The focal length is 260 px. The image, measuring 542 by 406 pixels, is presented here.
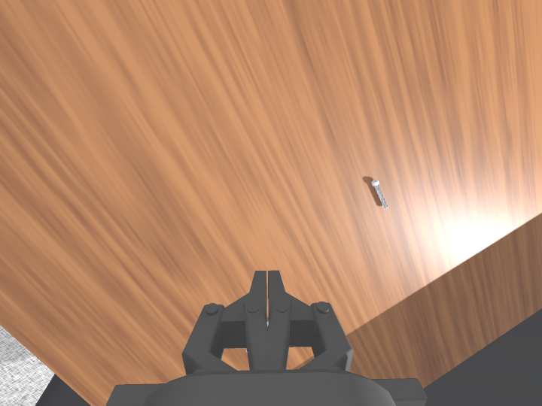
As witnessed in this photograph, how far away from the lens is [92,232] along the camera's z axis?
0.187 meters

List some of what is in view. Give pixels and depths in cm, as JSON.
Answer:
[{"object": "bolt", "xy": [379, 192], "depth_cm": 23.4}]

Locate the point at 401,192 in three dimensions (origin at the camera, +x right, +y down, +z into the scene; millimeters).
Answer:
(124, -10, 246)

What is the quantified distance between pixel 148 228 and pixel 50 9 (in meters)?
0.145

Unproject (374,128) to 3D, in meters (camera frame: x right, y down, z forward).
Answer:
(0.089, -0.064, 0.222)

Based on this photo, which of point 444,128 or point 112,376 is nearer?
point 112,376

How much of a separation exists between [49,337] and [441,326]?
391mm

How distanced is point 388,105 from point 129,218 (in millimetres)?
226

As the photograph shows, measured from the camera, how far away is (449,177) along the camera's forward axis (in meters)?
0.255

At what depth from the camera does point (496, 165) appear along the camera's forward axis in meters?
0.266

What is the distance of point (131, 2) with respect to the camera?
160 millimetres

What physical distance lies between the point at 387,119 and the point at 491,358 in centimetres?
59.6

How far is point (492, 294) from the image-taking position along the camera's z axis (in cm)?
31.6

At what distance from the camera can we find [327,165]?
22.0cm

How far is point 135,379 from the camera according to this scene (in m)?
0.225

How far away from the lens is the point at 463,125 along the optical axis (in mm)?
244

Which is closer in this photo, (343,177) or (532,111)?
(343,177)
